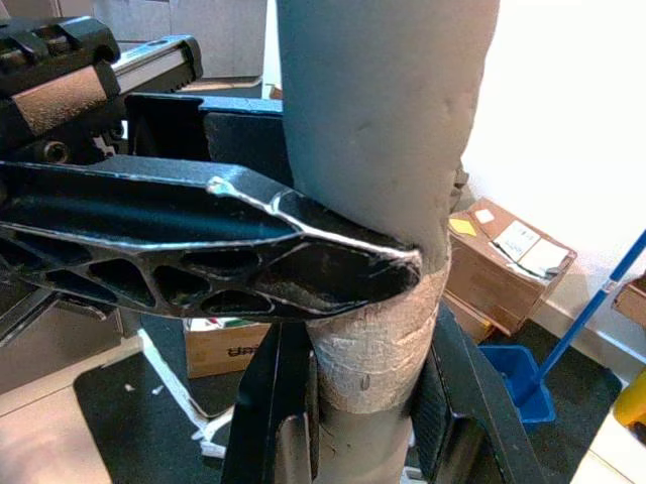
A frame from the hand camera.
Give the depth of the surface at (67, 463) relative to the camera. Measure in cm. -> Around 89 cm.
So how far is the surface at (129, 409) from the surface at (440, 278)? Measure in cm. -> The distance is about 112 cm.
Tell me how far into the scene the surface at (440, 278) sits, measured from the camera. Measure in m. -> 0.07 m.
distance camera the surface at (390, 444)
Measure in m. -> 0.09 m, roughly.
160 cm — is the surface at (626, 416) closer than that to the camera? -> Yes
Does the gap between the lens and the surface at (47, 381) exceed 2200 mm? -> No
